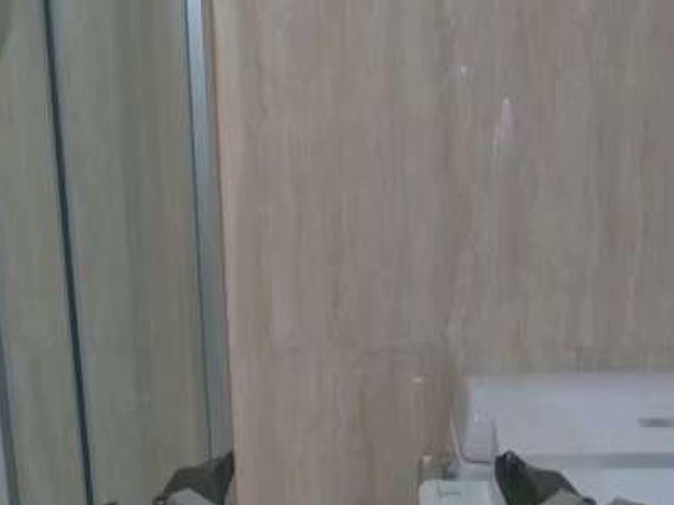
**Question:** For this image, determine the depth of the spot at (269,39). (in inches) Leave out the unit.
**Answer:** 34.6

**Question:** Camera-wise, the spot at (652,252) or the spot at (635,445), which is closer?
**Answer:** spot at (635,445)

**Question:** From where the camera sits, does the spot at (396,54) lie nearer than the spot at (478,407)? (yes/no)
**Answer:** No

